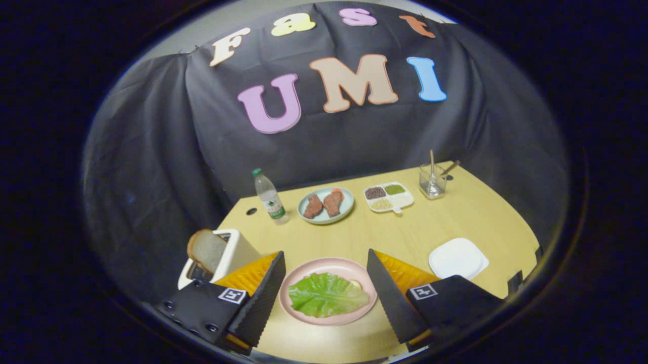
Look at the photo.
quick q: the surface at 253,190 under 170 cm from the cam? yep
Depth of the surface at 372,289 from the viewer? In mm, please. ~270 mm
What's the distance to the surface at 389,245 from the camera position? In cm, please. ~39.1 cm
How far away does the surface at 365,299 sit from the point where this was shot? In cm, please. ~24.4 cm
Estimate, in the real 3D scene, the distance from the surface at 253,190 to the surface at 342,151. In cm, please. ~55.1 cm
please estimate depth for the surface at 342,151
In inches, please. ~31.1 in
